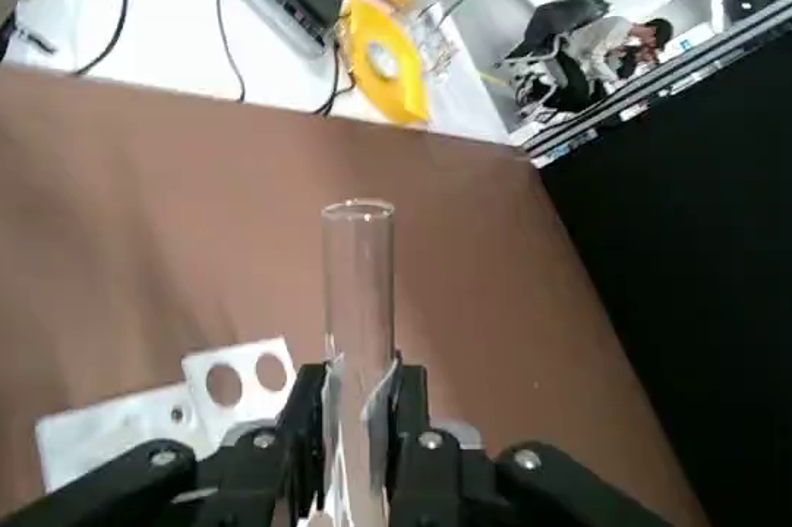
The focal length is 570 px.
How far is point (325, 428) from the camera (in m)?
0.14
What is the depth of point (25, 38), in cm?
40.7
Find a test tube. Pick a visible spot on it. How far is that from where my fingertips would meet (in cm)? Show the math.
Where the fingertips would meet: at (364, 395), depth: about 15.6 cm
Test tube: at (357, 226), depth: about 13.7 cm
Ahead = object depth - fingertip depth = 13.7 - 15.6 = -1.9 cm
Right of the fingertips: about -0.1 cm
Down from the fingertips: about -4.7 cm
Total distance = sqrt(ahead^2 + right^2 + down^2) = sqrt((-1.9)^2 + (-0.1)^2 + (-4.7)^2) = 5.1 cm
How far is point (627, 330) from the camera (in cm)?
127.7
